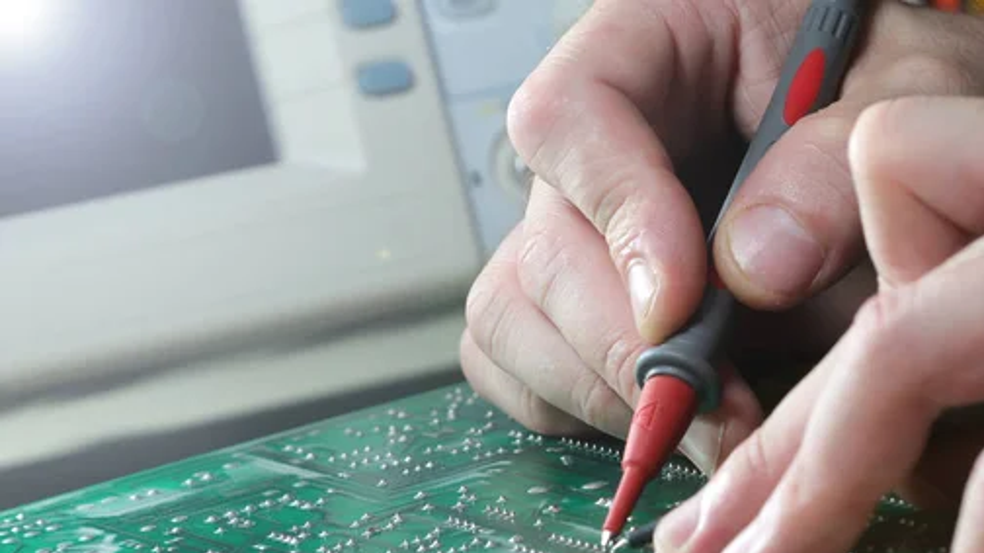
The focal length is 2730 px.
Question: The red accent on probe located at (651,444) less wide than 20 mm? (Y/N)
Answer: Y

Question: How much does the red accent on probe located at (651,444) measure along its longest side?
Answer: Roughly 29 mm at its longest.

